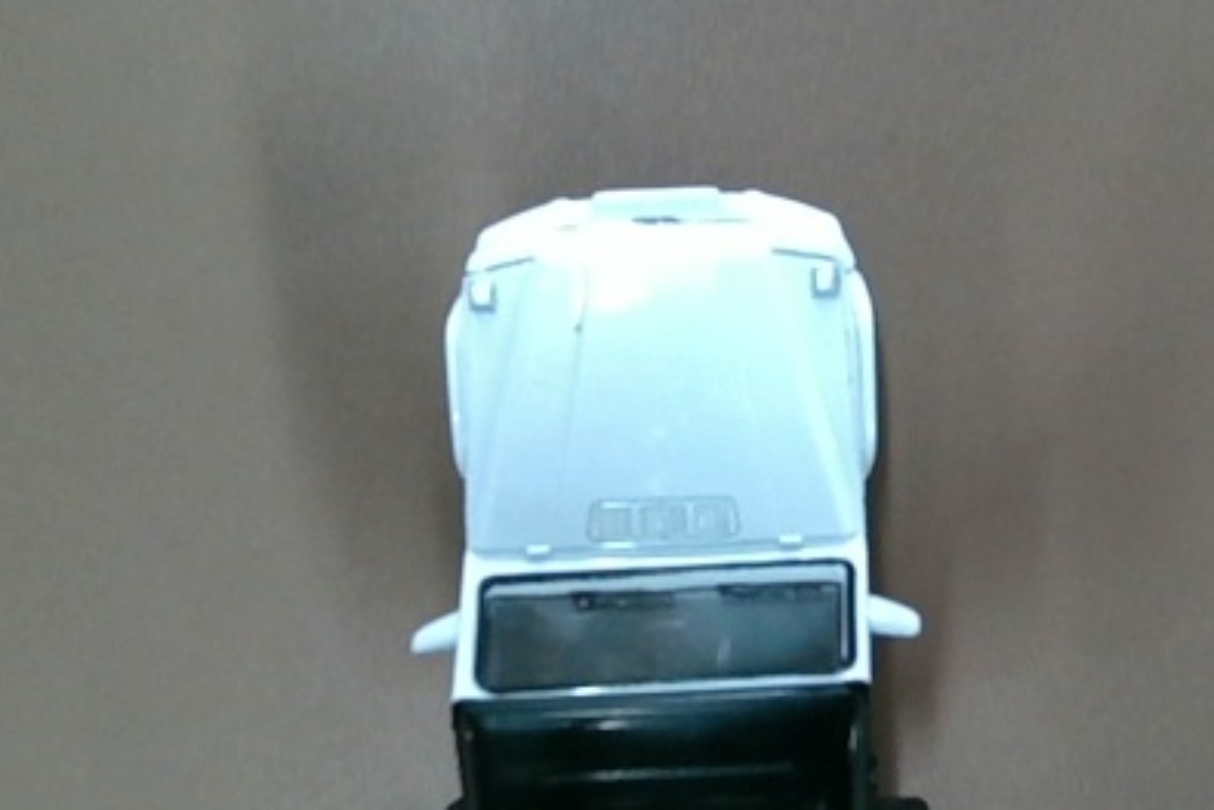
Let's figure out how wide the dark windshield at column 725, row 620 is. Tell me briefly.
Somewhere near 1.1 centimetres.
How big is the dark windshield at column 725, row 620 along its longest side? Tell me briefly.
3.9 centimetres, roughly.
